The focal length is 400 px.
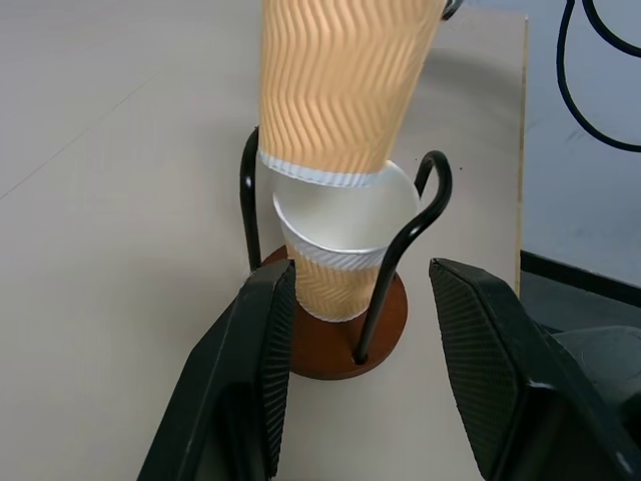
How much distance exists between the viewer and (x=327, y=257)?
0.569 ft

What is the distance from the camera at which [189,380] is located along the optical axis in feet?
0.208

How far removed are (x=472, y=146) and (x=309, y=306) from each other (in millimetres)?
239

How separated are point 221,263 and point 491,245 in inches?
7.86

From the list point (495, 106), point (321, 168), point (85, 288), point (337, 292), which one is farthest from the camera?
point (495, 106)

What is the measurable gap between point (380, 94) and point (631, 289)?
3.776 ft

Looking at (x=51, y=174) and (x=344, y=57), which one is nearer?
(x=344, y=57)

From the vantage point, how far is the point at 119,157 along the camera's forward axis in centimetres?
33.8

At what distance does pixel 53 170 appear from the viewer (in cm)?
32.4

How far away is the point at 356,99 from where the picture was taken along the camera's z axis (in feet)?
0.417

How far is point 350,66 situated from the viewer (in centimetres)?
12.0

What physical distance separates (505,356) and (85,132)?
39.7cm

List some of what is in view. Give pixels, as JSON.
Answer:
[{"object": "cup", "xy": [346, 247]}]

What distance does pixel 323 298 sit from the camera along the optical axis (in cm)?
20.5

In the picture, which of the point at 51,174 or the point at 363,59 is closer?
the point at 363,59

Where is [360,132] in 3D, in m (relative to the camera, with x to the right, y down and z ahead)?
(0.014, -0.037, 0.135)

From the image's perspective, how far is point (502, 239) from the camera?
0.986 ft

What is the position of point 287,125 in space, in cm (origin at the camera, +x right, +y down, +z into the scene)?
(-1.1, -4.1, 13.7)
